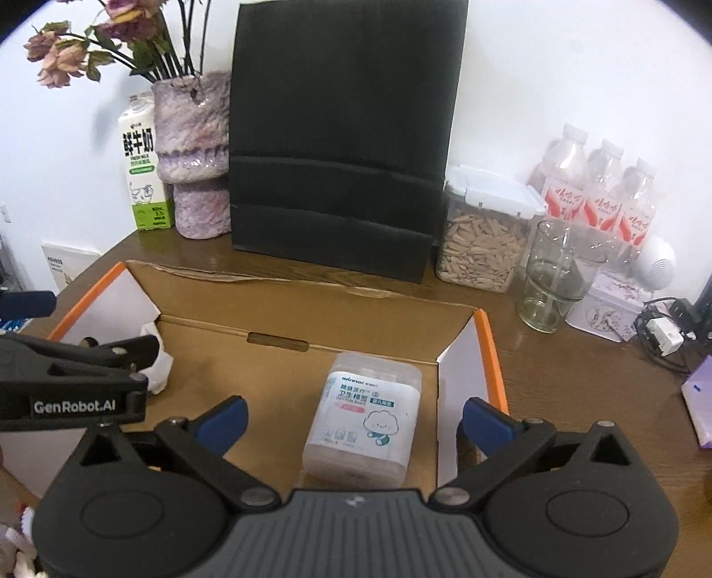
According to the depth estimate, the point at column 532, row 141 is 339 millimeters from the camera.
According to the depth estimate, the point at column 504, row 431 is 95 millimeters from the camera.
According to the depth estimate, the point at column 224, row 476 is 61 millimeters from the camera.
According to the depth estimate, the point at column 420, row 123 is 273 millimeters from the camera.
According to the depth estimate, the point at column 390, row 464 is 176 millimeters from the camera.
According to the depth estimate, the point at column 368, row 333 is 272 millimeters from the camera.
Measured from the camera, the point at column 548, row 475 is 57 millimeters away.
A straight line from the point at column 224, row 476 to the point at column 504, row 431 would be 83 millimeters long.
